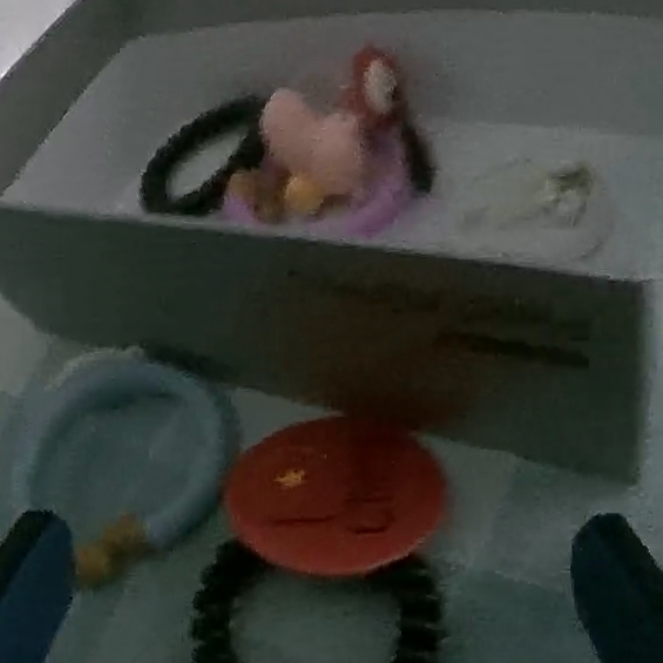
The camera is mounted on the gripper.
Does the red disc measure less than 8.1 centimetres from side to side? Yes
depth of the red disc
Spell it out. Fourteen centimetres
